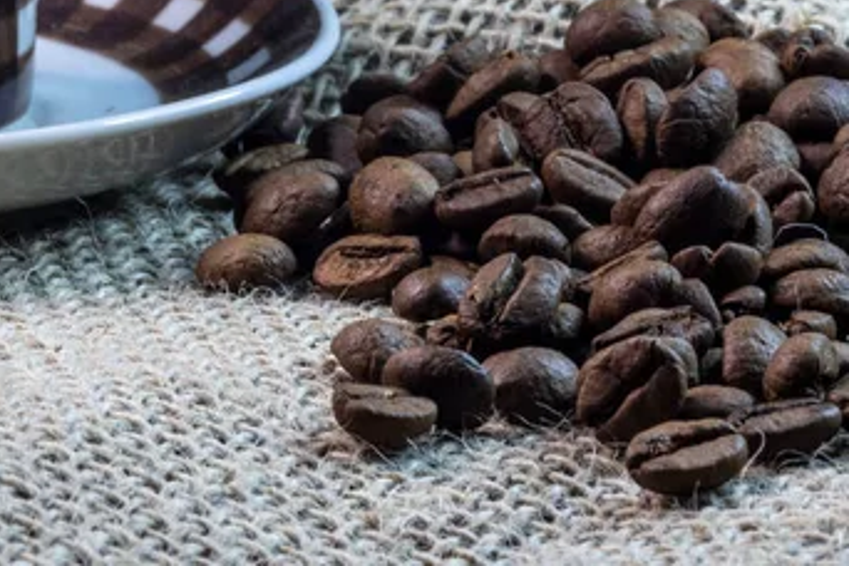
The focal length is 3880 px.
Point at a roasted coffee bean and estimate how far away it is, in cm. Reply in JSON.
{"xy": [686, 455], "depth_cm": 34.4}
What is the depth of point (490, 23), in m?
0.43
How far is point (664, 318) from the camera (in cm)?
35.9
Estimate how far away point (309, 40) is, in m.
0.40
